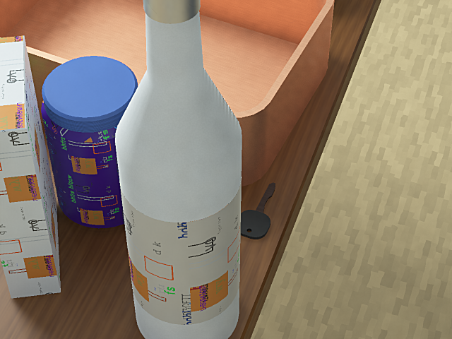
| camera-to-pixel [148, 275] distance | 65.3 cm |
| camera-to-box seen at [25, 182] distance | 65.5 cm |
| camera-to-pixel [351, 289] distance | 162.5 cm |
| camera-to-jar seen at [87, 136] distance | 71.1 cm |
| camera-to-key seen at [257, 217] distance | 79.4 cm |
| camera-to-pixel [26, 1] distance | 95.8 cm |
| sensor-to-pixel [159, 265] distance | 63.7 cm |
